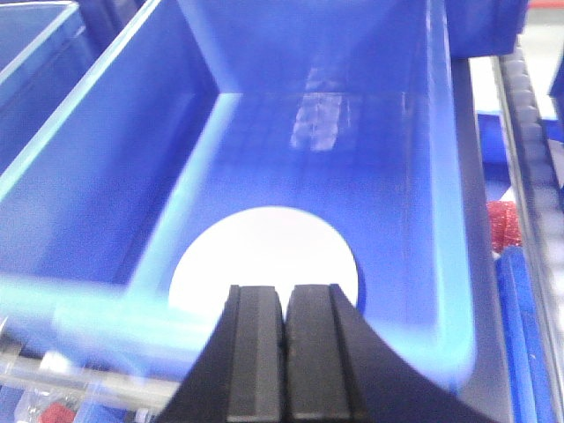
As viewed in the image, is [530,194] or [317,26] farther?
[317,26]

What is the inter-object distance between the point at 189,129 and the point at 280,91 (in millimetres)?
153

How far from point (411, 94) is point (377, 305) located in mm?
315

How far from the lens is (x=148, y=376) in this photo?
1.275 ft

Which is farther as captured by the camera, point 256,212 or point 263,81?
point 263,81

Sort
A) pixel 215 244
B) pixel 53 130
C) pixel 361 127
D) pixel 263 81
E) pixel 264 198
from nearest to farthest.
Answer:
1. pixel 53 130
2. pixel 215 244
3. pixel 264 198
4. pixel 361 127
5. pixel 263 81

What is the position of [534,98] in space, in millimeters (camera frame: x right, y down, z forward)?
(349, -137, 606)

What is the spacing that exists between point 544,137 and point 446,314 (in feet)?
1.403

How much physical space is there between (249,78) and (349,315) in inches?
24.21

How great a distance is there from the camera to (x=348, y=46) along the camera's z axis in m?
0.591

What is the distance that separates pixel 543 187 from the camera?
505 mm

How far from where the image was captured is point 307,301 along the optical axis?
0.107 meters

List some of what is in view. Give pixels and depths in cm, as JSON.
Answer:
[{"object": "blue bin", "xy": [441, 176], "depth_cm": 29.9}, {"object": "round pale plate", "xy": [264, 256], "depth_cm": 45.3}]

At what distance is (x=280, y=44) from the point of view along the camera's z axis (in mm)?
614

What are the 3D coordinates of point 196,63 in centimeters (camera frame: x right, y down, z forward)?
(-12.4, -19.8, 64.4)

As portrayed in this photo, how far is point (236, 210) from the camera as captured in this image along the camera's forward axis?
53.1 centimetres

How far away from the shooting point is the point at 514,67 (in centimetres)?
64.9

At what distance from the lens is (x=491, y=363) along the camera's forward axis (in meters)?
0.356
